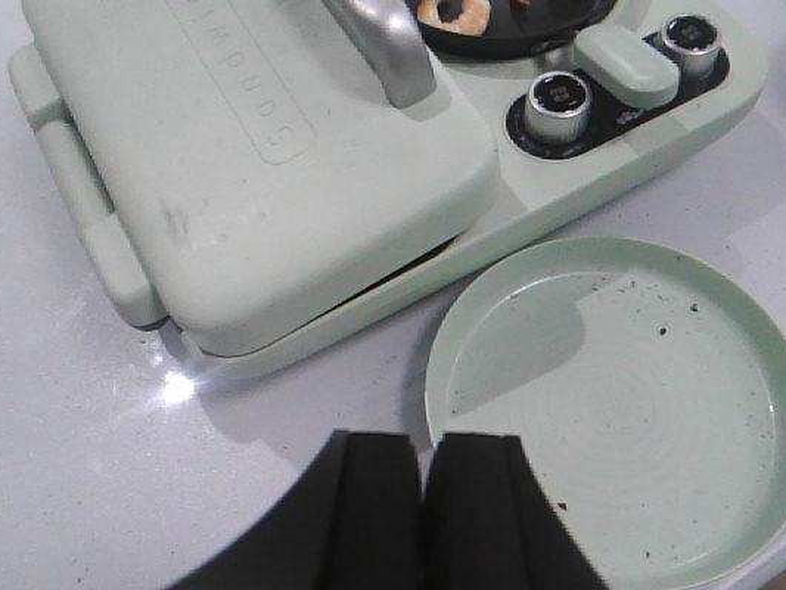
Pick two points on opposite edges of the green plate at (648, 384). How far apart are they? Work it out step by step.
True size: about 18.3 cm
Edge pixels: (481, 278), (782, 525)
Size in the image = sqrt((782 - 481)^2 + (525 - 278)^2) = 389 px
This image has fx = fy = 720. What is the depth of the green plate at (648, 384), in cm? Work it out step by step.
Distance from the camera = focal length * true size / size in the image = 720 * 18.3 / 389 = 33.9 cm
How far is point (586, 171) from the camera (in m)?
0.371
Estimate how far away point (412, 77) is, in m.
0.316
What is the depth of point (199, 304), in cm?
30.1
